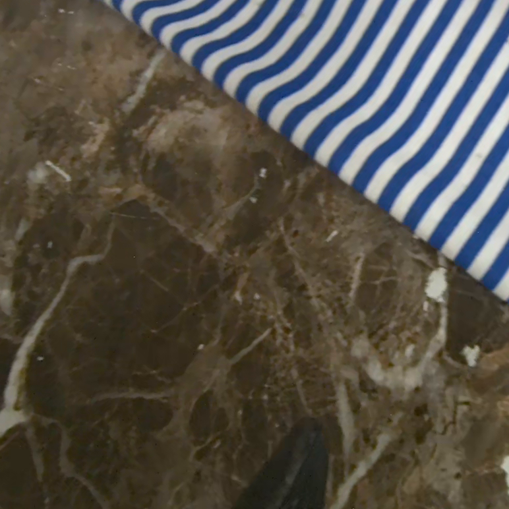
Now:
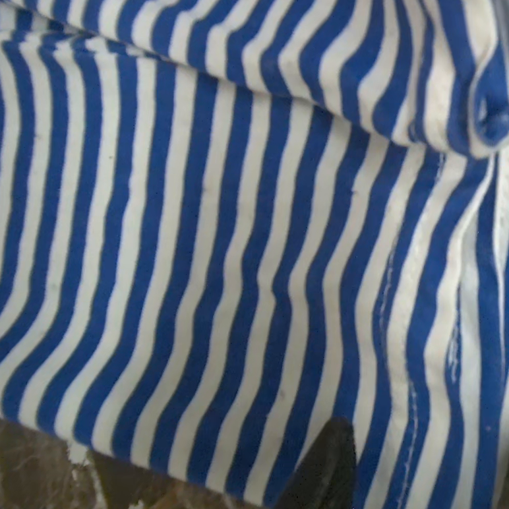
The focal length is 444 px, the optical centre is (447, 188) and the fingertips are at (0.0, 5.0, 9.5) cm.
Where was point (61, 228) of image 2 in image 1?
[502, 115]
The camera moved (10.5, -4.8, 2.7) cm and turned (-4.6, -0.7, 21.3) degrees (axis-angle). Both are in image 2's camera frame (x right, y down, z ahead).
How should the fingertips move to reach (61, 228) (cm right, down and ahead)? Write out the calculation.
In image 1: (502, 115)
Lens distortion: small
With the camera's turn undone = (502, 115) rotated by (4.6, 0.7, -21.3) degrees = (471, 62)
Shift in x = 471 - 61 = 410 px
Pixels from centre = 471 - 447 = 24 px
Depth = (focal length · move right - pixels from centre · move ahead) / shift = (444 · 10.5 - 24 · 2.7) / 410 = (4662 - 64.8) / 410 = 4597.2 / 410 = 11.2 cm
Right of the camera = (x - centre x) · depth / focal length = (61 - 447) · 11.2 / 444 = -9.7 cm
Down from the camera = (y - centre y) · depth / focal length = (228 - 188) · 11.2 / 444 = 1.0 cm
From the fingertips = (right, down, depth) - fingertips = (-9.7, 1.0, 11.2) - (0.0, 5.0, 9.5) = (-9.7, -4.0, 1.7) cm
Between the fingers? no
